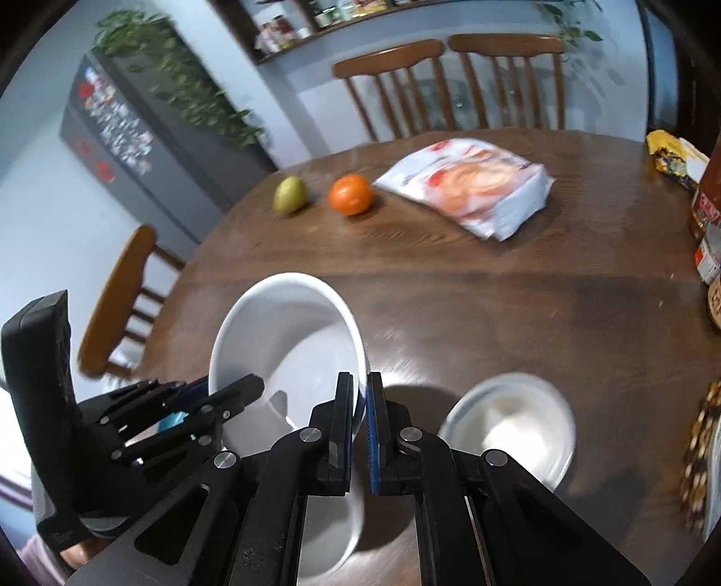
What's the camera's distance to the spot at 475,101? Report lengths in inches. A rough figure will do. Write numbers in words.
twenty-nine inches
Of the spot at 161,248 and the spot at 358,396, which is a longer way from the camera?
the spot at 161,248
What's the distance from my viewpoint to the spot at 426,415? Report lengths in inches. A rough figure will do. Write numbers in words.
eight inches
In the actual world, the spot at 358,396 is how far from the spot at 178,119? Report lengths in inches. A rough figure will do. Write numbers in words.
fifty-two inches
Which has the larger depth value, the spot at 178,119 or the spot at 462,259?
the spot at 178,119
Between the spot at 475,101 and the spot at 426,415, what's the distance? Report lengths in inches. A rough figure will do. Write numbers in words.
forty-one inches
